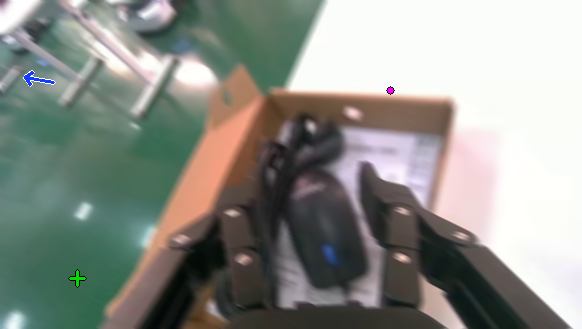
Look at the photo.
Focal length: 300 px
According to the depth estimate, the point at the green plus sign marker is one hundred thirty-nine centimetres from the camera.
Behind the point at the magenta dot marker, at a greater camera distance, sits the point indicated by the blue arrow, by two hundred nineteen centimetres.
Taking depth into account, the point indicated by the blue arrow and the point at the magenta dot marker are three hundred twenty-nine centimetres apart.
